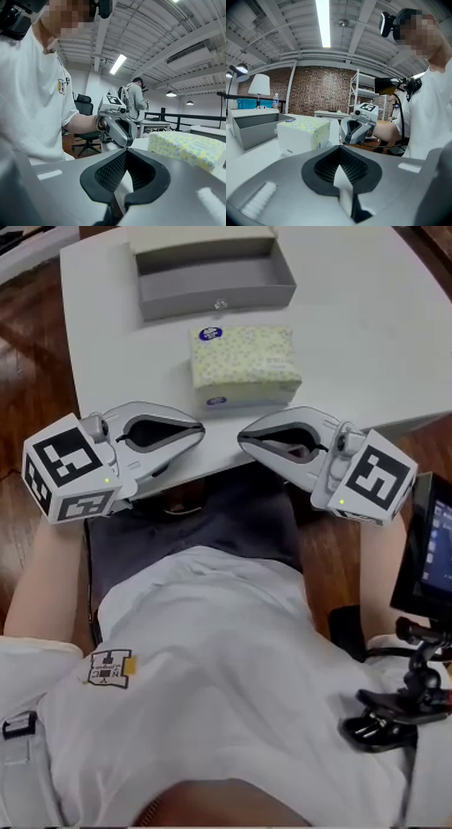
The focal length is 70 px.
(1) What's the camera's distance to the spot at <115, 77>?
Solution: Approximately 377.9 cm
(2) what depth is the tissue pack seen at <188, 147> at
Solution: Approximately 6.3 cm
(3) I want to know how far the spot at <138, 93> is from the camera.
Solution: Approximately 106.2 cm
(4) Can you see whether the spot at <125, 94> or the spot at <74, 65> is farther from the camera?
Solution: The spot at <74, 65>
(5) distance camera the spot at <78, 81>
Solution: Approximately 352.9 cm
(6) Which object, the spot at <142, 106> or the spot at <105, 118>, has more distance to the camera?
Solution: The spot at <142, 106>
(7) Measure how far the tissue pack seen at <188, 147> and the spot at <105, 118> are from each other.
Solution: Approximately 19.2 cm
